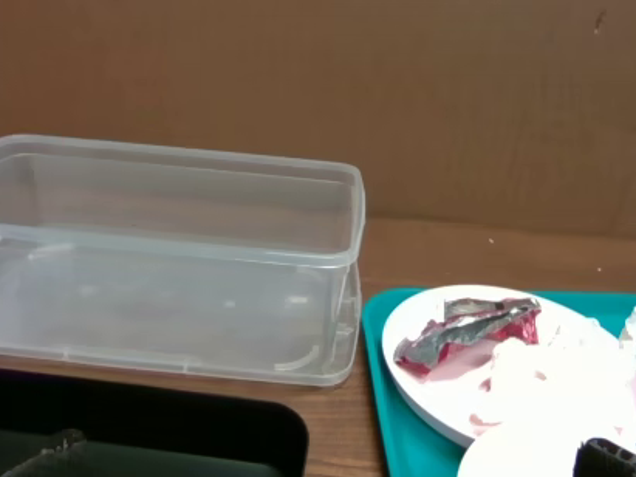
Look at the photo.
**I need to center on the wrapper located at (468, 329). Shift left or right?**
It's right for the wrapper located at (468, 329).

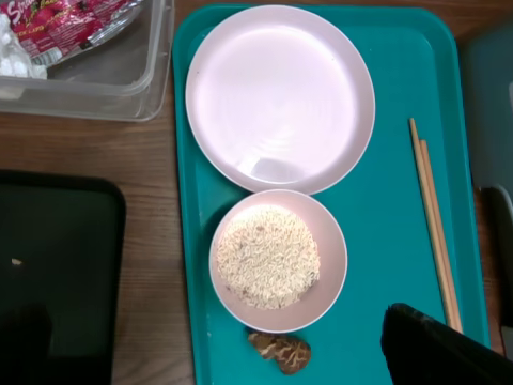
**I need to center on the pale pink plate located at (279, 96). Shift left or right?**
It's right for the pale pink plate located at (279, 96).

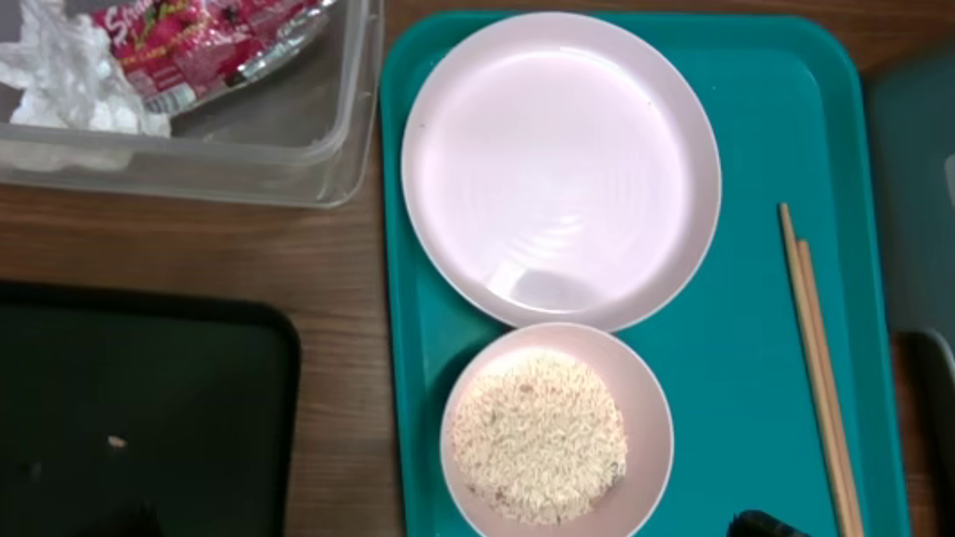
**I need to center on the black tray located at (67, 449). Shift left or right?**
It's left for the black tray located at (67, 449).

